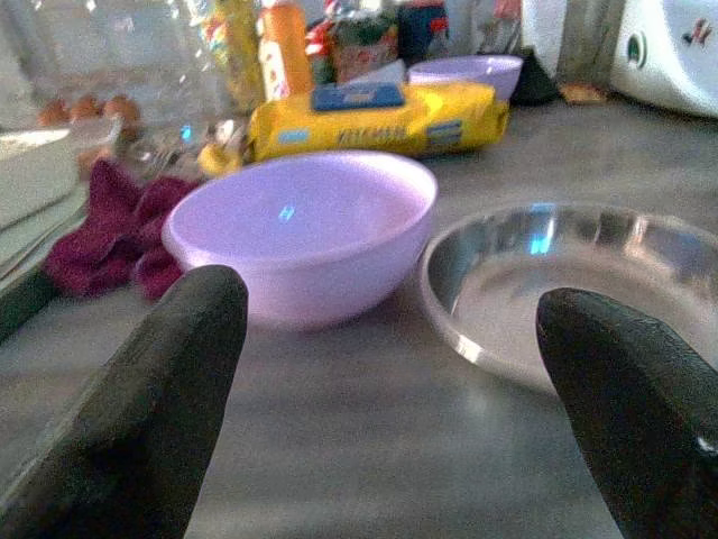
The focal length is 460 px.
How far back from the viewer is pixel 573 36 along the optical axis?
25.44 inches

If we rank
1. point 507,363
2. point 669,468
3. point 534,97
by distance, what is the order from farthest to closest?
1. point 534,97
2. point 507,363
3. point 669,468

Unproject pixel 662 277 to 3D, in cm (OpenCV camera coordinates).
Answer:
(16.0, 0.7, 24.1)

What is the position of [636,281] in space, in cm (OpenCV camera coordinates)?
(14.9, 0.9, 24.4)

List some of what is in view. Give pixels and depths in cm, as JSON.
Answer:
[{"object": "lilac bowl", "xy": [301, 230], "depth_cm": 28.4}]

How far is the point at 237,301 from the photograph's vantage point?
0.094 m

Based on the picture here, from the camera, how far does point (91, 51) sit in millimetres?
678

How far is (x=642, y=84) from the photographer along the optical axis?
0.502 metres

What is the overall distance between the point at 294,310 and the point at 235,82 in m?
0.557

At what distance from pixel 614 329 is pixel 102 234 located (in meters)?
0.323

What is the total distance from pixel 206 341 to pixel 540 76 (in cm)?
66.1

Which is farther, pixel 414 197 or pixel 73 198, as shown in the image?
pixel 73 198

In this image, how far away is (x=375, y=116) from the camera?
42.5 cm

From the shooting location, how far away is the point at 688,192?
0.345 meters

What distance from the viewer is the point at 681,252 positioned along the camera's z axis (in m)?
0.239

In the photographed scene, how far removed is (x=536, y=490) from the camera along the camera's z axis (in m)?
0.158
